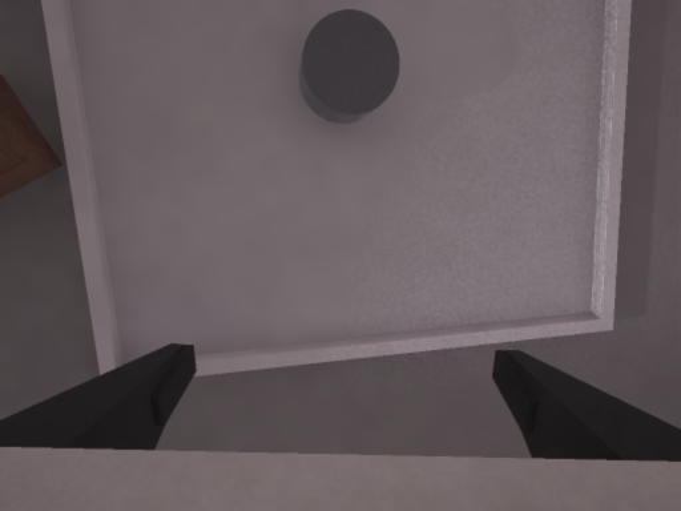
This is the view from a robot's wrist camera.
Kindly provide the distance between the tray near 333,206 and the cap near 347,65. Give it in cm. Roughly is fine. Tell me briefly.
Looks like 7 cm.

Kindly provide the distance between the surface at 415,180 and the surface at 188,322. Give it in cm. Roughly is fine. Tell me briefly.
Looks like 15 cm.

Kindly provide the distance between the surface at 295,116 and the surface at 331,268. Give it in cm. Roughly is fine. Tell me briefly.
Looks like 8 cm.

